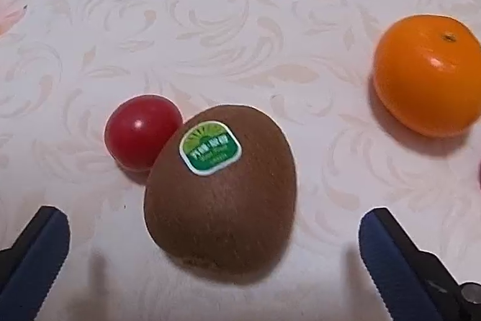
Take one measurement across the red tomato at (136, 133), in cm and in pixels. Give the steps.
Physical size ≈ 3.2 cm
Edge pixels: (116, 162), (162, 96)
Size in the image = √((162 − 116)² + (162 − 96)²) = 80 px
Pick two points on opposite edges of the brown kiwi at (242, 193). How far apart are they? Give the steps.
Physical size ≈ 5.1 cm
Edge pixels: (146, 181), (296, 201)
Size in the image = √((296 − 146)² + (201 − 181)²) = 151 px
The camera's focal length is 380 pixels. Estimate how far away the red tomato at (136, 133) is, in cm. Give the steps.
Distance = focal length × physical size ÷ size in the image = 380 × 3.2 ÷ 80 = 15.2 cm
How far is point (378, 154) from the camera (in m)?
0.158
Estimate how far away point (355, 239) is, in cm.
14.0
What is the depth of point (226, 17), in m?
0.204
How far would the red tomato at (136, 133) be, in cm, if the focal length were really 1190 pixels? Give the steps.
Distance = focal length × physical size ÷ size in the image = 1190 × 3.2 ÷ 80 = 47.6 cm
